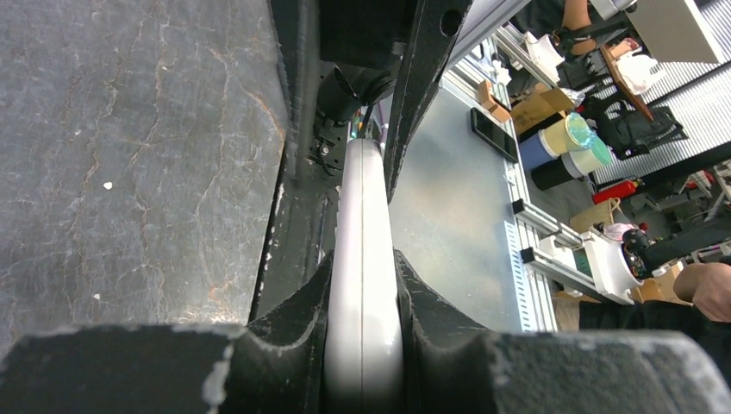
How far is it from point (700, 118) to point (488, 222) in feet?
12.151

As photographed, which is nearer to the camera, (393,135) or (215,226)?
(393,135)

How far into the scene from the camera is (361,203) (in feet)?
0.403

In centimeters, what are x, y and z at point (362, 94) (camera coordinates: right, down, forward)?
(-1.1, -14.0, 46.1)

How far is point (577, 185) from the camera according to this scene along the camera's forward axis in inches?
143.26

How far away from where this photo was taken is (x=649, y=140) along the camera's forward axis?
3.334 m

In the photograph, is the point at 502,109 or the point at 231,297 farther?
the point at 502,109

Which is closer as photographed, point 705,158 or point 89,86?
point 89,86

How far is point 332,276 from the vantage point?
100 mm

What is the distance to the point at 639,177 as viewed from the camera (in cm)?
346.4

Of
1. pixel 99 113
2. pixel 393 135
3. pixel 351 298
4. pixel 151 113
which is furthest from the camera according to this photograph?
pixel 151 113

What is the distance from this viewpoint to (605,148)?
278.8 cm

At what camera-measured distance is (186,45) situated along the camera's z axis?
17.26 inches

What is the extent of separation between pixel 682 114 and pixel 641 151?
424 mm

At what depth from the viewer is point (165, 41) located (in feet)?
1.383

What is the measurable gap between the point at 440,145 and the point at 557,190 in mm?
2934

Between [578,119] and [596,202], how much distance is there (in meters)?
1.341

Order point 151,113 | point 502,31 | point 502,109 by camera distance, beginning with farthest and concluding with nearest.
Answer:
point 502,31
point 502,109
point 151,113

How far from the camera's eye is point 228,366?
1.32 inches

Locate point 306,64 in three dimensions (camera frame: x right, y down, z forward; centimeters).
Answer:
(-2.6, -5.7, 14.8)

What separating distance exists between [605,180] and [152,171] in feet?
13.603

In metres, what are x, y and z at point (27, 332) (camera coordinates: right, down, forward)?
(-0.240, 0.088, 0.257)

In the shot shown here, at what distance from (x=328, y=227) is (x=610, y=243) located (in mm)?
763
